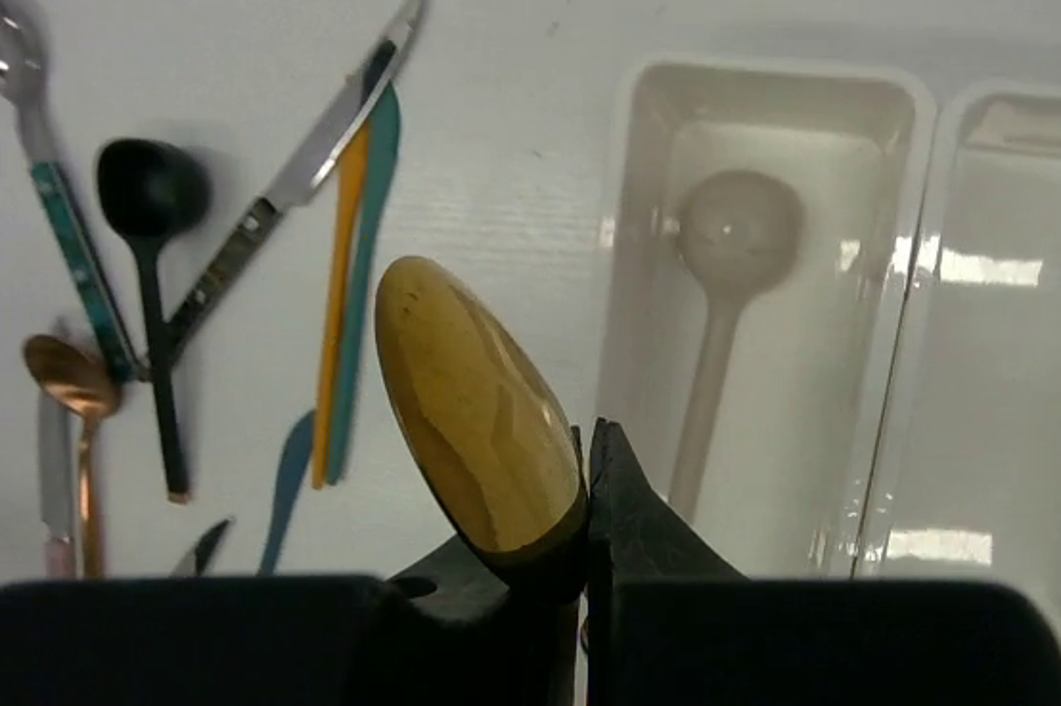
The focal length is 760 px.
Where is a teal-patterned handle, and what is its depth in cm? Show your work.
Pixel: (48, 178)
Edges: (42, 162), (128, 379)
Span in the image = √((128 - 42)² + (379 - 162)²) = 233 px
True span ≈ 11.2 cm
Depth = focal length × true span / span in the image = 760 × 11.2 / 233 = 36.5 cm
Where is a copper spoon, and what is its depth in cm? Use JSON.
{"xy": [66, 370], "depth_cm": 36.1}
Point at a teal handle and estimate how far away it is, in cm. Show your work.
Pixel: (385, 119)
Edges: (336, 480), (390, 88)
Span in the image = √((390 - 336)² + (480 - 88)²) = 396 px
True span ≈ 17.8 cm
Depth = focal length × true span / span in the image = 760 × 17.8 / 396 = 34.2 cm
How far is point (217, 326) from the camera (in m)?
0.36
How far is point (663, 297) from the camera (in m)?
0.30
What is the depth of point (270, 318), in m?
0.35
